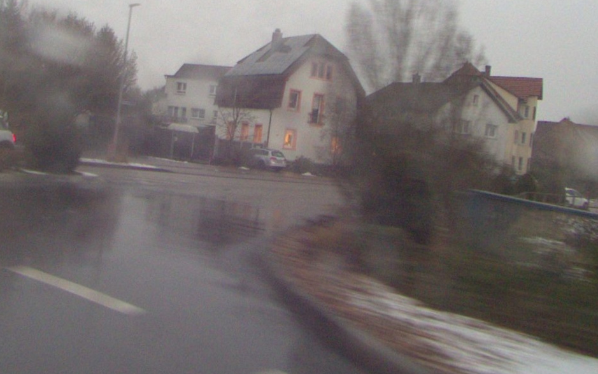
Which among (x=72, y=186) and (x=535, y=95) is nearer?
(x=72, y=186)

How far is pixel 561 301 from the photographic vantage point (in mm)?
6188

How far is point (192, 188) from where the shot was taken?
19654mm

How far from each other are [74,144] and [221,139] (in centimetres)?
3908

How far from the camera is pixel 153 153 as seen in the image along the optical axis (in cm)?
4168

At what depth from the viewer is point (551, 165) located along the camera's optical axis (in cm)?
8453

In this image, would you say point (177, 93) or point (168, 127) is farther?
point (177, 93)

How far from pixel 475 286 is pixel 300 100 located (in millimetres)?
43339

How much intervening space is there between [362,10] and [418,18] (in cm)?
129

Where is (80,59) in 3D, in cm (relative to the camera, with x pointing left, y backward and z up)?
(1342, -3699, 753)

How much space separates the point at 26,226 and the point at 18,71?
7.32 meters

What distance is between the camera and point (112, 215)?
26304 millimetres

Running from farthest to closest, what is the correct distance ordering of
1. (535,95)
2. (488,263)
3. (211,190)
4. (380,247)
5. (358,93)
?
1. (535,95)
2. (211,190)
3. (358,93)
4. (380,247)
5. (488,263)

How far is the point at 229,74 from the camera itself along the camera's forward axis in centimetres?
4306

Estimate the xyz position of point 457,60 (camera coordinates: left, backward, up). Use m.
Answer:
(-3.31, -13.73, 2.59)

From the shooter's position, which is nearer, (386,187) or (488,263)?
(488,263)

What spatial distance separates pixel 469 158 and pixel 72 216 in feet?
32.9

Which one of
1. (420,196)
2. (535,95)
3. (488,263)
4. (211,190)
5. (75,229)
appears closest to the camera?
(488,263)

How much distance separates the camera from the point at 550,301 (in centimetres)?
619

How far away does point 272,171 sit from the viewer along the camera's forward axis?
43.9 metres

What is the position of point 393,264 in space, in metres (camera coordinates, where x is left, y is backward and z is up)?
(-1.10, -7.79, -0.88)

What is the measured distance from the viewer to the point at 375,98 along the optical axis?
13.6 m

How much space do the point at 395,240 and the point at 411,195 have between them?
2.08m
